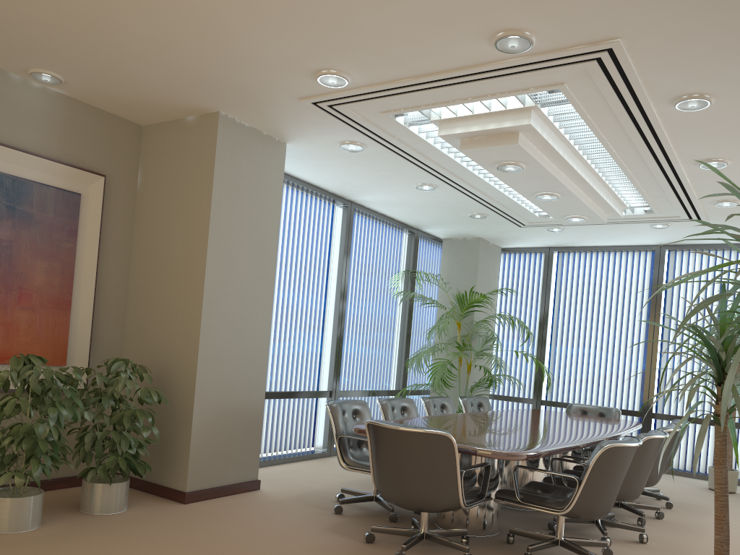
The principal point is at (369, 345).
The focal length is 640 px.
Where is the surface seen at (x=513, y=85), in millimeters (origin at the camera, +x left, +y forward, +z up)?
(-907, 4030, 1642)

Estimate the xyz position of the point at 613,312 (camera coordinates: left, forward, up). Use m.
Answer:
(-3.43, 8.97, 0.46)

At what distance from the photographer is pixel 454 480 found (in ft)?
12.8

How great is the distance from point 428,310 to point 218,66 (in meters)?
5.99

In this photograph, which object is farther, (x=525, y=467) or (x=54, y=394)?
(x=525, y=467)

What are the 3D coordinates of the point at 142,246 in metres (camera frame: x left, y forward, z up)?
(1.91, 5.35, 0.83)

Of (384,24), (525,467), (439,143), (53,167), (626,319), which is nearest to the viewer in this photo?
(384,24)

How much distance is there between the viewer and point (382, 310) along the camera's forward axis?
857 cm

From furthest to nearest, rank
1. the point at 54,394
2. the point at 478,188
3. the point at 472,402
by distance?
the point at 472,402 → the point at 478,188 → the point at 54,394

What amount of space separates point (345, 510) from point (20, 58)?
13.0 ft

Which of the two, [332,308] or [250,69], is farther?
[332,308]

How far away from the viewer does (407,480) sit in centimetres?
394

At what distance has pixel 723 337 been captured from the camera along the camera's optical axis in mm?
2066

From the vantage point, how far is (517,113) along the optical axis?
14.5ft

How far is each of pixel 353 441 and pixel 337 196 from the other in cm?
324

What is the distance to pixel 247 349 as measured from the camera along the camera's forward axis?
535 centimetres

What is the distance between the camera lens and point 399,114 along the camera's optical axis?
4748 millimetres

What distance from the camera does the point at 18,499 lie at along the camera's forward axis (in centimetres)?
390

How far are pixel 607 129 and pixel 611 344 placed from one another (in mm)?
4892

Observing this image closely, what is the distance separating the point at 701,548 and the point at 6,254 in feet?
18.3

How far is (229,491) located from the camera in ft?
17.3

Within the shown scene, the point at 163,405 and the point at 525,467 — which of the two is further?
the point at 163,405

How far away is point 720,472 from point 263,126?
4281 mm
